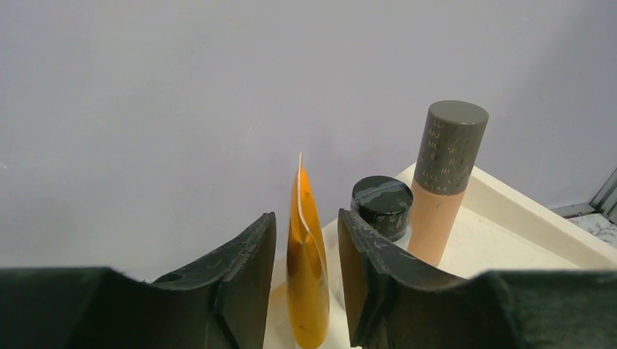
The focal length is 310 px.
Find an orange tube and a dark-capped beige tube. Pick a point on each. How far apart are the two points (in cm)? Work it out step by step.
Orange tube: pixel (306, 270), depth ≈ 12.9 cm
Dark-capped beige tube: pixel (444, 182), depth ≈ 17.5 cm
Offset in the image plane ≈ 8.4 cm
Depth offset = 17.5 − 12.9 = 4.6 cm
Distance = √(offset in the image plane² + depth offset²) = √(8.4² + 4.6²) = 9.6 cm
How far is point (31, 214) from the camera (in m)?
0.38
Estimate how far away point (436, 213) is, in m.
0.19
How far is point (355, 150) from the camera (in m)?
0.43
